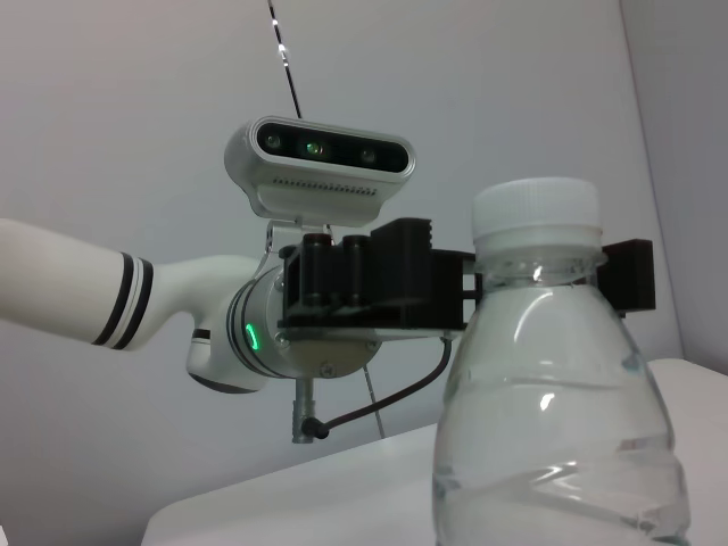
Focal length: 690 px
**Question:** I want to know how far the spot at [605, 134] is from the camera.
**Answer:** 76.7 cm

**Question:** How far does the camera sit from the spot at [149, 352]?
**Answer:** 71.6 cm

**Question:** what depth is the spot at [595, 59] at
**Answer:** 75.4 cm

